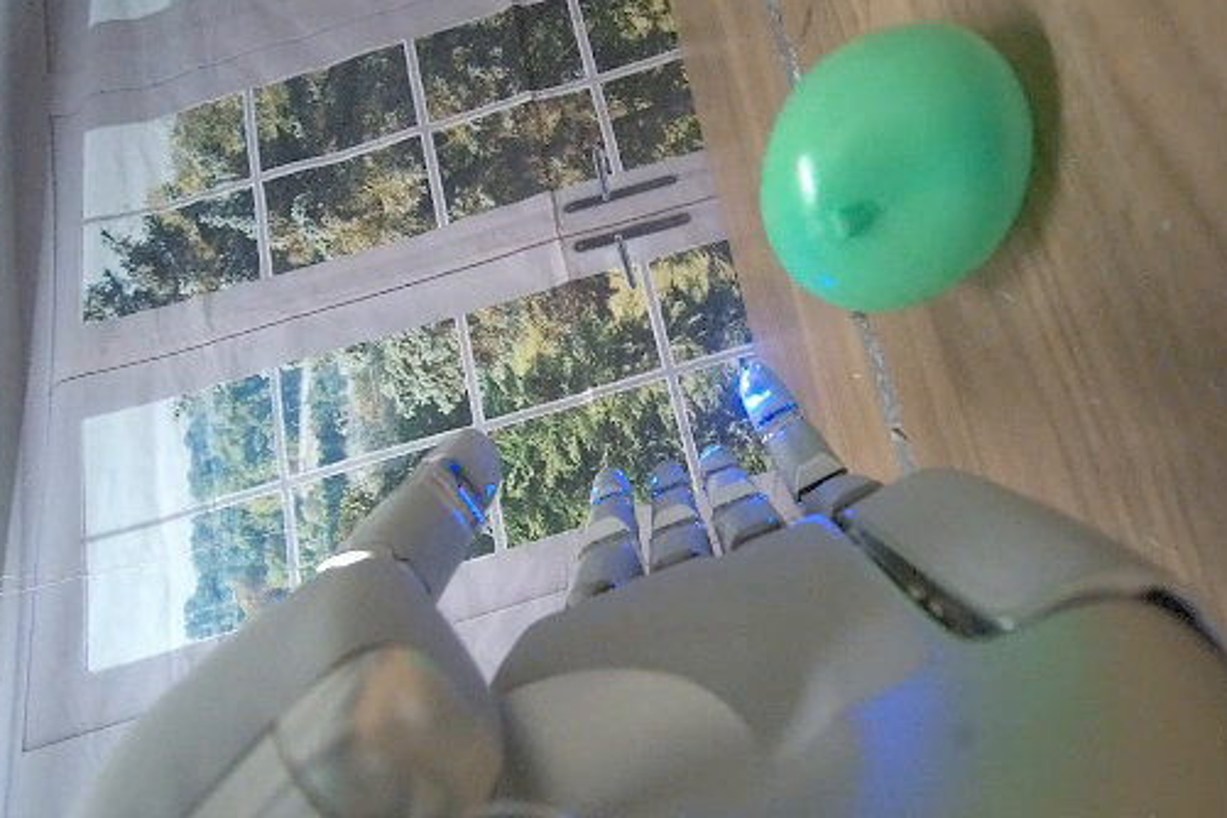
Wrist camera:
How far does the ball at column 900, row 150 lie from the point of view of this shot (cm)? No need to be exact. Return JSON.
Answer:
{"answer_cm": 14}
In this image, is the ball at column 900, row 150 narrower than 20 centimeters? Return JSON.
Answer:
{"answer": true}
